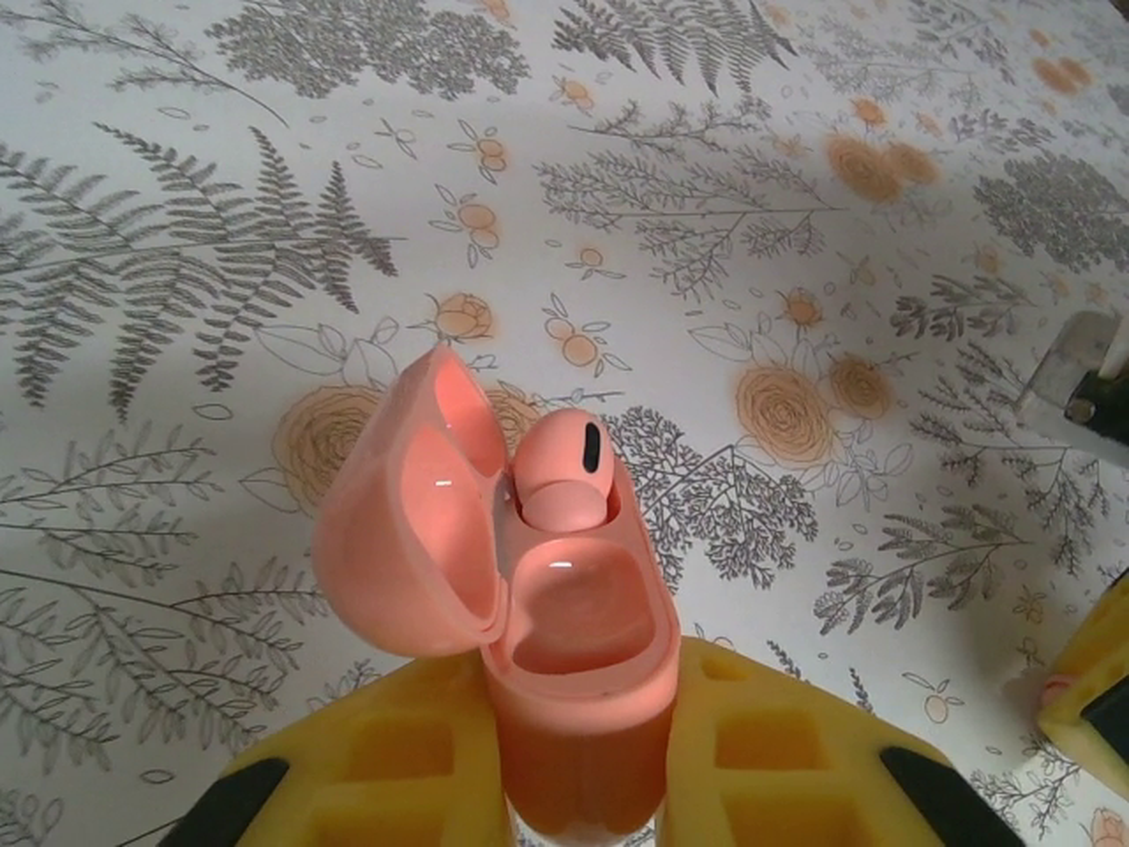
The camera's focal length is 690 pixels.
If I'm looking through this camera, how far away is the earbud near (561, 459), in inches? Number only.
3.7
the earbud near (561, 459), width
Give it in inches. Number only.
0.5
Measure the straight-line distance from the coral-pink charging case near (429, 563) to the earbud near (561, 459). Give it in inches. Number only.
1.4
